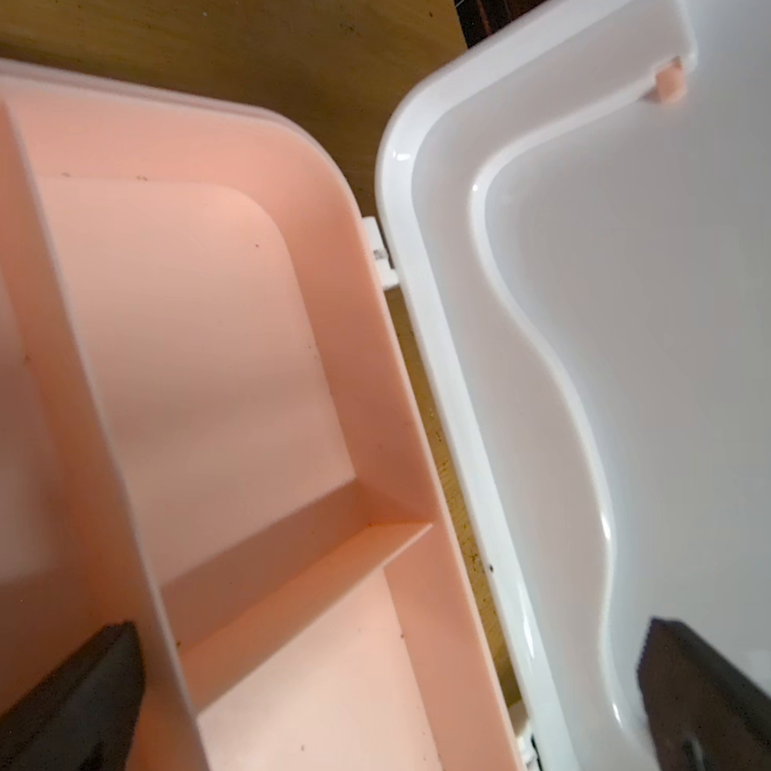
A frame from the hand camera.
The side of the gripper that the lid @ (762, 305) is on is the right.
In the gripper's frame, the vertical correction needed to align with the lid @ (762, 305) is 3.6 centimetres up.
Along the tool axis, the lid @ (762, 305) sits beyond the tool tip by 6.7 centimetres.
